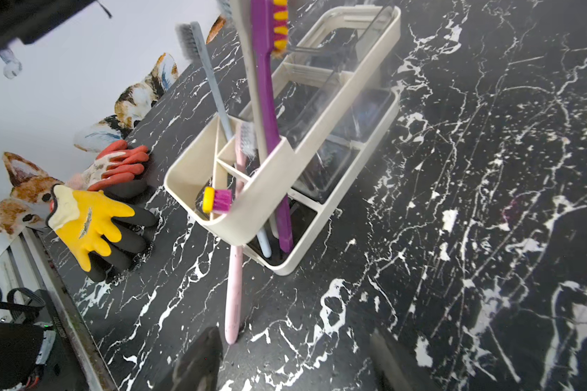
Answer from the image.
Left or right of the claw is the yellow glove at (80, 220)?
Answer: left
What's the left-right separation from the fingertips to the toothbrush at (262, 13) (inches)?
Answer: 0.7 in to the left
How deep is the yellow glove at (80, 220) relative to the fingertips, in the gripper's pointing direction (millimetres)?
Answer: ~248 mm
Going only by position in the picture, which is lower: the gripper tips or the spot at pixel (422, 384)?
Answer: the spot at pixel (422, 384)
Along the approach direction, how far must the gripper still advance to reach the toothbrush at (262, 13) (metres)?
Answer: ~0.076 m
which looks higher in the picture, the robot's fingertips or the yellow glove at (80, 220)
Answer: the yellow glove at (80, 220)
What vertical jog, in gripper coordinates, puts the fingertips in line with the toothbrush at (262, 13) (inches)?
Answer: 4.5 in up
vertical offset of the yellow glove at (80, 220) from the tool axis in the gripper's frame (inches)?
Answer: 3.8 in down
